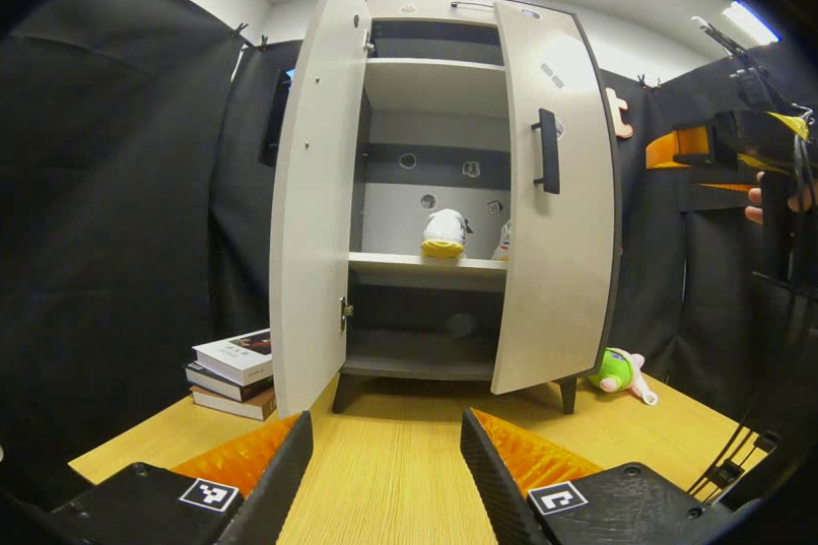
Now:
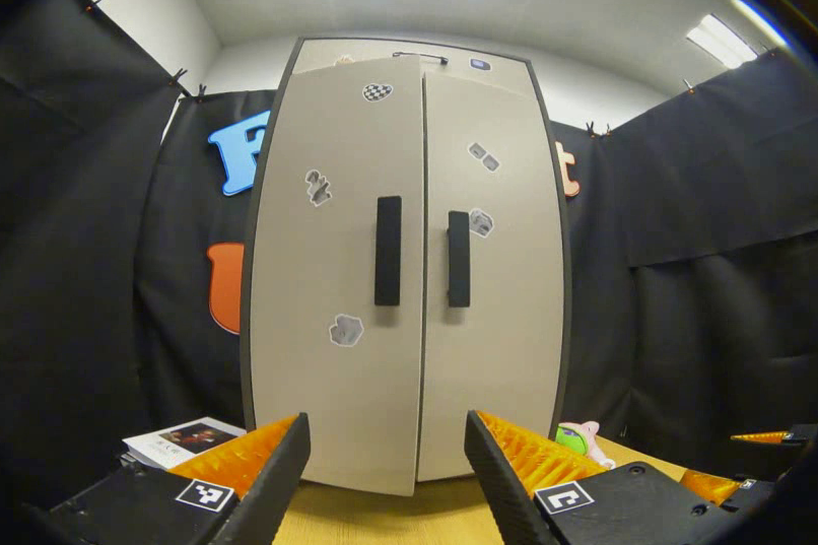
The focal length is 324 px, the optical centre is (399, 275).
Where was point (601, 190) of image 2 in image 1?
[653, 135]
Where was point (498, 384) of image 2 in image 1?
[553, 277]
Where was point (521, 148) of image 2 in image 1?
[571, 80]
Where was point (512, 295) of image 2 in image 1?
[565, 199]
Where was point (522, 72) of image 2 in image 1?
[570, 24]
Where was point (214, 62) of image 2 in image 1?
[268, 18]
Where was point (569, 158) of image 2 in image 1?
[622, 104]
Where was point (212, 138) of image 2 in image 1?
[280, 80]
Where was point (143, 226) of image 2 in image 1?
[217, 159]
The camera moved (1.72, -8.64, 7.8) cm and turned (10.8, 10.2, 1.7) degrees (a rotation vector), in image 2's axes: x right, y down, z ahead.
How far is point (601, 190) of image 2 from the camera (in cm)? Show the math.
Same point in image 1: (653, 135)
Lens distortion: too large to triangulate
Estimated depth ≈ 107.3 cm
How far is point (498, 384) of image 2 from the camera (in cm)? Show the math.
Same point in image 1: (553, 277)
Lens distortion: too large to triangulate
Estimated depth ≈ 43.0 cm
